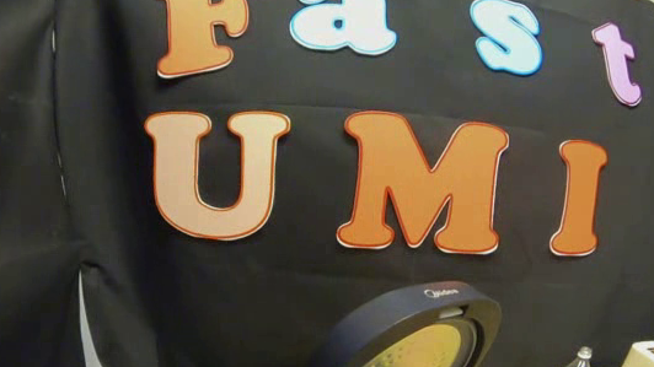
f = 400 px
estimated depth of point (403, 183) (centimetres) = 82
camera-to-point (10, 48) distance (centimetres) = 62
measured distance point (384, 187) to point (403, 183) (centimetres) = 4
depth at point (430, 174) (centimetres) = 82
